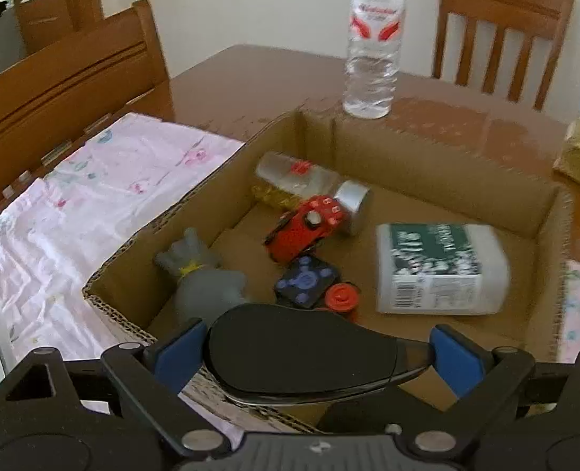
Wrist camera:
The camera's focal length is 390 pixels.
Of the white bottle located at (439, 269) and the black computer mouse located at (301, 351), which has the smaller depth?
black computer mouse
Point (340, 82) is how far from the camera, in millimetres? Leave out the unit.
544
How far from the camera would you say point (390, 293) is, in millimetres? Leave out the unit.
235
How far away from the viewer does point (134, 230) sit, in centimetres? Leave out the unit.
34.5
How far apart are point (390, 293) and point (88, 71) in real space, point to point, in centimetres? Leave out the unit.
56.1
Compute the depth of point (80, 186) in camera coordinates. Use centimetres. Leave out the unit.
40.5
